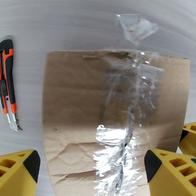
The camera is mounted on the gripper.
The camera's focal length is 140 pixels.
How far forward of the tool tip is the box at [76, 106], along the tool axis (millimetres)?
Along the gripper's pointing direction, the box at [76, 106] lies ahead of the fingertips by 29 millimetres.

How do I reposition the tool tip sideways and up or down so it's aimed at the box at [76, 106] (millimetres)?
The sideways and vertical offset from the gripper's axis to the box at [76, 106] is 12 millimetres to the left and 29 millimetres up.

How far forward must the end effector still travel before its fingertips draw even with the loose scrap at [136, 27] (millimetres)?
Depth-wise, along the approach, the loose scrap at [136, 27] lies in front of the fingers by 234 millimetres.

